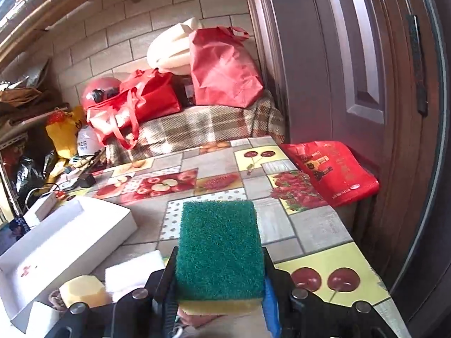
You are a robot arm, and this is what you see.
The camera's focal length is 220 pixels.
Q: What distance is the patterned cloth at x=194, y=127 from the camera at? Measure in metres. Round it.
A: 0.79 m.
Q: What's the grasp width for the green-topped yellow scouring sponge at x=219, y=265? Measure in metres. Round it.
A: 0.04 m.
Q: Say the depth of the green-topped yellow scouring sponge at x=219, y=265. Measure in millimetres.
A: 96 mm.
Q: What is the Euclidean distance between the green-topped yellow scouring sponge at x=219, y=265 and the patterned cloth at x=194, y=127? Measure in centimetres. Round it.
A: 76 cm.
